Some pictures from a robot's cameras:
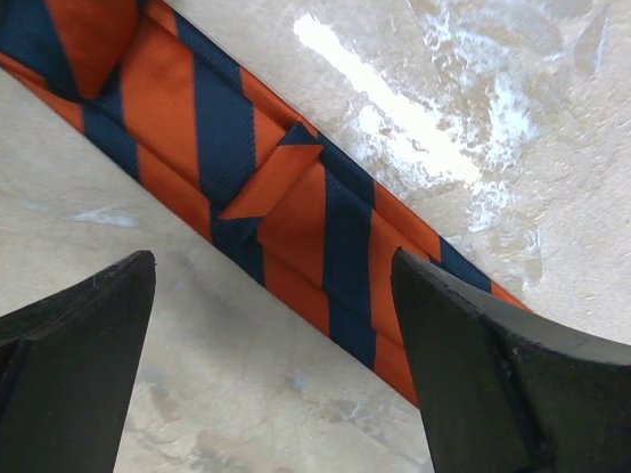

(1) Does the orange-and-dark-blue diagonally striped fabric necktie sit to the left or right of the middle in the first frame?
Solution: left
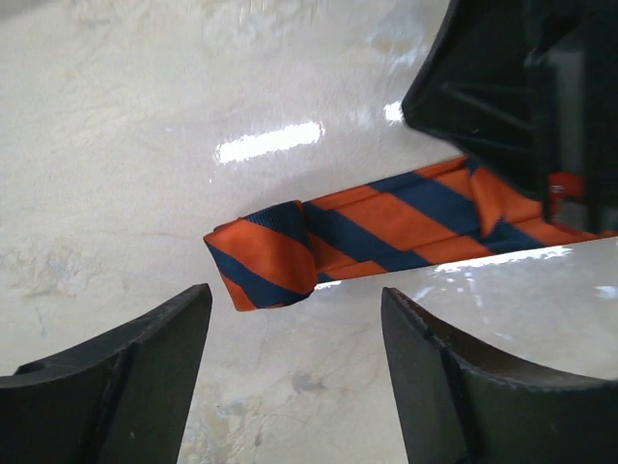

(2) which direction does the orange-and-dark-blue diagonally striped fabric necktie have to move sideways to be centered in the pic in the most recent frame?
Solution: left
